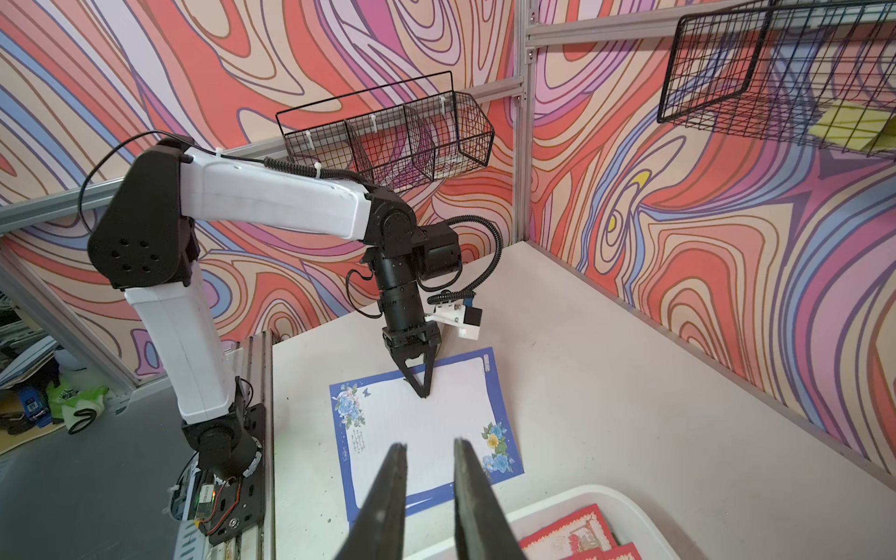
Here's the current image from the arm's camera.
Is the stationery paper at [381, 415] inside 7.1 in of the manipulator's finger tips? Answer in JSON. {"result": false}
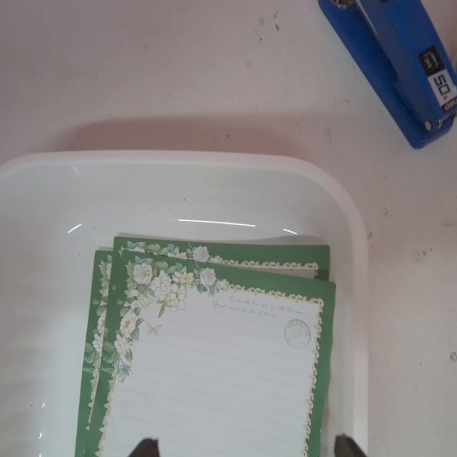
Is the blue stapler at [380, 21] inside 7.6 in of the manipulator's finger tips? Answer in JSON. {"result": false}
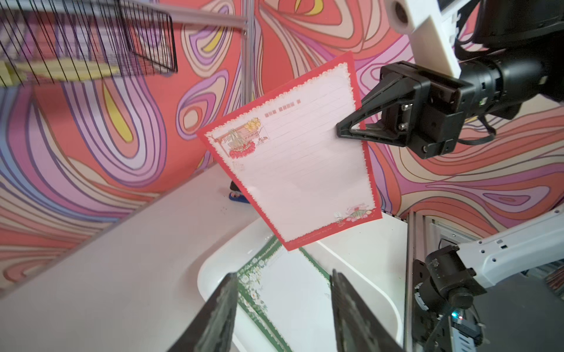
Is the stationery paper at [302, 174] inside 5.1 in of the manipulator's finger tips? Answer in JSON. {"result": false}
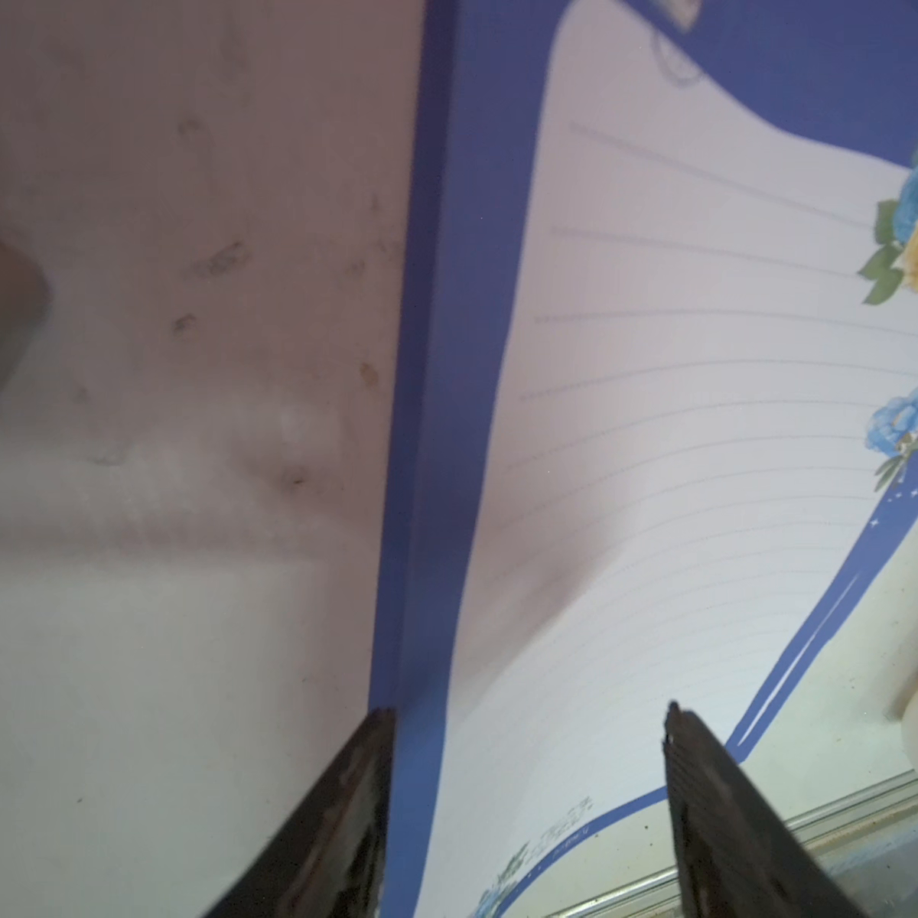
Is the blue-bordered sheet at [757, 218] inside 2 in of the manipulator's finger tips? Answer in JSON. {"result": false}
